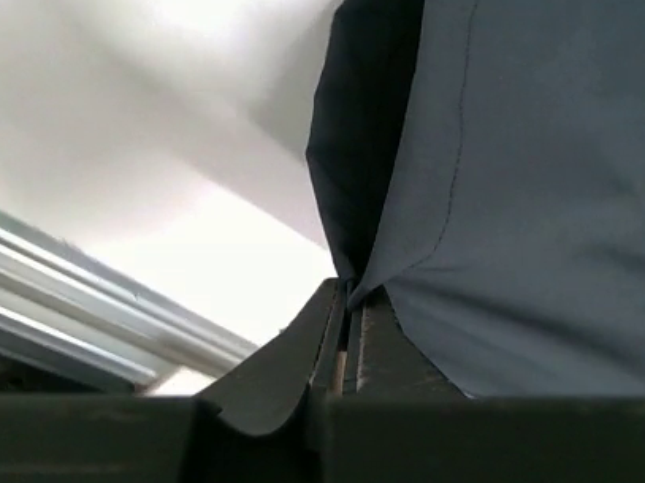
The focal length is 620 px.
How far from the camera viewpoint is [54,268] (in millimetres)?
239

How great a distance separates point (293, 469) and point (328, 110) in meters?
0.16

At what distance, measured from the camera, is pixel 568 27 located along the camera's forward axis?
0.650 ft

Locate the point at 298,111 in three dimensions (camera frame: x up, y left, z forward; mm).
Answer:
(43, 8, 208)

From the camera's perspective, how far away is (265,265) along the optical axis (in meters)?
0.25

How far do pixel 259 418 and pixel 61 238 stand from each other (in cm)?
18.4

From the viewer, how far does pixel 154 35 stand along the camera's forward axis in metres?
0.18

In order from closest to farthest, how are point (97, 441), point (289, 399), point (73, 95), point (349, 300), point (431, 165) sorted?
point (97, 441) < point (289, 399) < point (349, 300) < point (73, 95) < point (431, 165)

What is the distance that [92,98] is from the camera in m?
0.20

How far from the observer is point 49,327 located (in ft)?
0.85

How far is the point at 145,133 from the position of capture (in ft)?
0.68

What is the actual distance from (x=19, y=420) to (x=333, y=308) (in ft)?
0.29

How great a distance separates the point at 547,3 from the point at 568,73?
28mm

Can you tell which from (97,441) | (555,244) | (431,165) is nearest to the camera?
(97,441)

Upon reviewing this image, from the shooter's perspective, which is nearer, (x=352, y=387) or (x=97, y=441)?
(x=97, y=441)

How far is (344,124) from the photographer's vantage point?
0.669 feet

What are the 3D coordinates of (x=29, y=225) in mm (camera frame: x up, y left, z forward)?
(6, 102, 225)

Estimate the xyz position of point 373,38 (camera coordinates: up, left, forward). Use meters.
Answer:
(0.063, -0.016, 0.191)

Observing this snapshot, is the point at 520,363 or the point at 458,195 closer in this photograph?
the point at 458,195

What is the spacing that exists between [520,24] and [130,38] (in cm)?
12.1

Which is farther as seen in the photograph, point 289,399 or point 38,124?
point 38,124

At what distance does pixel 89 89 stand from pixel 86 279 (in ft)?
0.27

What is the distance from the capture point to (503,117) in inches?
8.47
